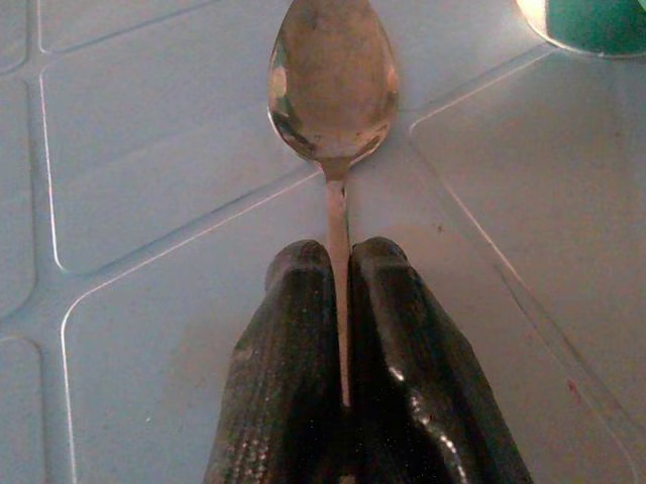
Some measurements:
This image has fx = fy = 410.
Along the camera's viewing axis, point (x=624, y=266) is 101 millimetres out.
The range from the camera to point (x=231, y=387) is 60 millimetres.
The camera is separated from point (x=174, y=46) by 142 millimetres.
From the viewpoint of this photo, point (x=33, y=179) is 115 millimetres away.
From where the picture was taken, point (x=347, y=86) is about 119 millimetres away.
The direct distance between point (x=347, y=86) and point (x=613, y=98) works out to 85 millimetres.
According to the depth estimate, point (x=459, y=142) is 121 millimetres from the camera.
